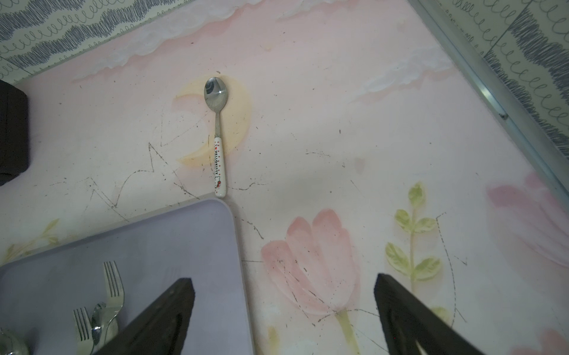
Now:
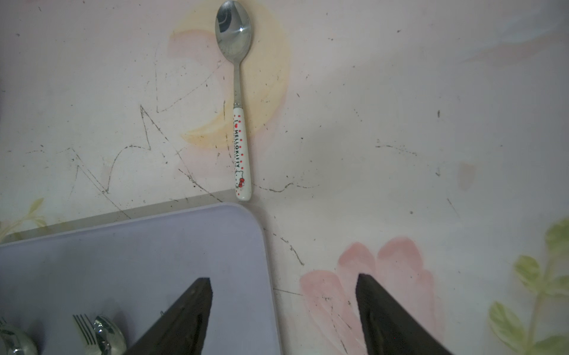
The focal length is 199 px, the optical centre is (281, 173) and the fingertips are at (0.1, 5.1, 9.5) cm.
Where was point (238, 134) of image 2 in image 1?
[217, 153]
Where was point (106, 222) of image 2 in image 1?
[111, 227]
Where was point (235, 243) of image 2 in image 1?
[213, 229]
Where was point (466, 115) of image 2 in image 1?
[355, 130]
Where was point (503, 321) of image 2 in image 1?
[395, 255]
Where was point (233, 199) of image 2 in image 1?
[212, 196]
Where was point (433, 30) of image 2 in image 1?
[331, 87]
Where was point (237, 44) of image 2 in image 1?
[217, 100]
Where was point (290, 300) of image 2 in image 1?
[254, 267]
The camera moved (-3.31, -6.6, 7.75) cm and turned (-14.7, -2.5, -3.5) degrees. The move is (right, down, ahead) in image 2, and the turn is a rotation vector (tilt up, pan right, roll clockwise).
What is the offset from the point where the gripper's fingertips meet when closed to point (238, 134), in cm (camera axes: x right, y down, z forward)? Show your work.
Match in image 1: (217, 153)
Lens distortion: small
Without the rotation = (217, 153) rotated by (14.7, 2.5, 3.5) degrees = (226, 96)
Parallax in y = 96 - 134 = -38 px
Pixels from centre = 96 - 173 = -77 px
Depth = (focal length * move down - pixels from centre * move ahead) / parallax = (199 * (-6.6) - (-77) * 7.75) / (-38) = (-1313.4 - (-596.75)) / (-38) = -716.65 / (-38) = 18.9 cm
Right of the camera: about -4.1 cm
Down from the camera: about -3.4 cm
Offset = (right, down, depth) - fingertips = (-4.1, -3.4, 18.9) - (0.1, 5.1, 9.5) = (-4.2, -8.5, 9.4) cm
Between the fingers? no
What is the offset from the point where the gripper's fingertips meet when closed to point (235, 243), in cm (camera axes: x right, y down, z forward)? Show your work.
Match in image 1: (213, 229)
Lens distortion: small
Without the rotation = (213, 229) rotated by (14.7, 2.5, 3.5) degrees = (223, 172)
Parallax in y = 172 - 243 = -71 px
Pixels from centre = 172 - 173 = -1 px
Depth = (focal length * move down - pixels from centre * move ahead) / parallax = (199 * (-6.6) - (-1) * 7.75) / (-71) = (-1313.4 - (-7.75)) / (-71) = -1305.65 / (-71) = 18.4 cm
Right of the camera: about -4.3 cm
Down from the camera: about 6.0 cm
Offset = (right, down, depth) - fingertips = (-4.3, 6.0, 18.4) - (0.1, 5.1, 9.5) = (-4.4, 0.9, 8.9) cm
Between the fingers? no
